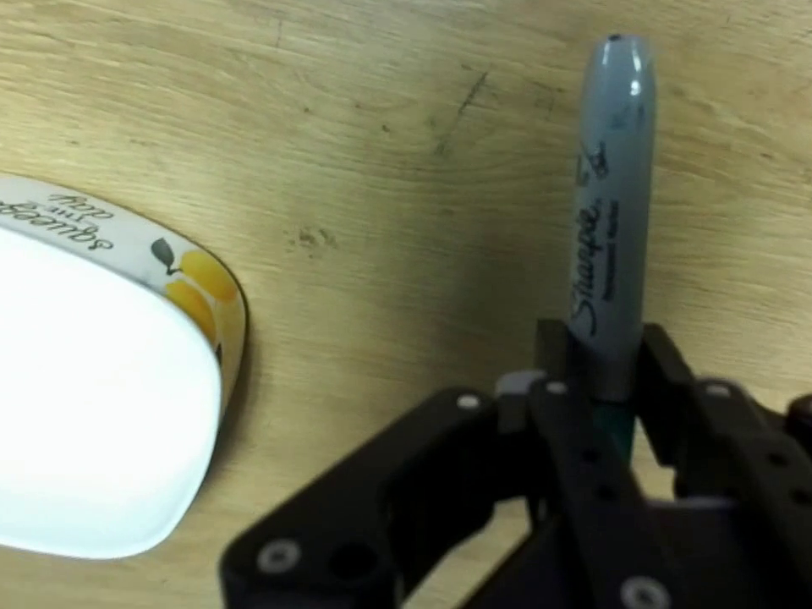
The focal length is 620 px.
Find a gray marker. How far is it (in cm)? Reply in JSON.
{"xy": [617, 194], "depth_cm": 14.2}
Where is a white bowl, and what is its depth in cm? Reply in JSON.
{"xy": [66, 373], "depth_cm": 33.7}
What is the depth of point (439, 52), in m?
0.271
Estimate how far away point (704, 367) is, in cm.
35.8
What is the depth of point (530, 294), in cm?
33.0
